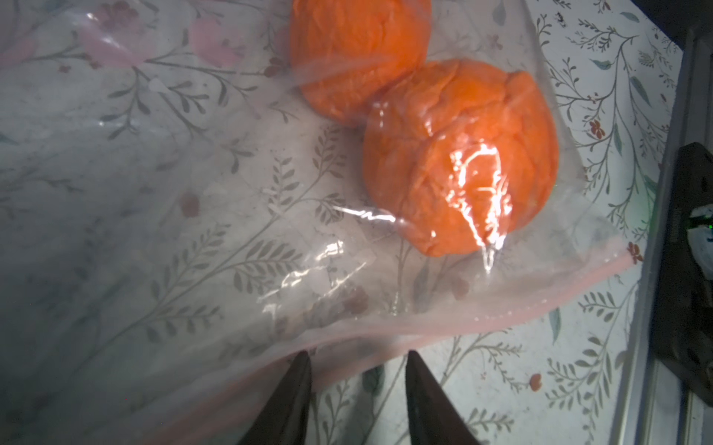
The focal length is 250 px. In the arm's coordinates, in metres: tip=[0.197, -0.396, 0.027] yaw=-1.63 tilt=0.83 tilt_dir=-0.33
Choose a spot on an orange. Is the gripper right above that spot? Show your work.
Orange: at (461, 149)
Where the gripper would land: (349, 358)
Error right in the image ≈ 0.030 m
Error up in the image ≈ 0.071 m
Image right, in the arm's axes = (cos(yaw), sin(yaw)) = (cos(-1.63), sin(-1.63)) = (-0.059, -0.998)
Image up, in the arm's axes = (-sin(yaw), cos(yaw)) = (0.998, -0.059)
Move = error right × image right + error up × image up = 0.030 × (-0.059, -0.998) + 0.071 × (0.998, -0.059) = (0.069, -0.034) m
Goal = tip + move = (0.197, -0.396) + (0.069, -0.034) = (0.266, -0.430) m
Length of the move = √(0.069² + (-0.034)²) = 0.077 m
Lined up (within 0.02 m)? 0.077 ≥ 0.02, so no
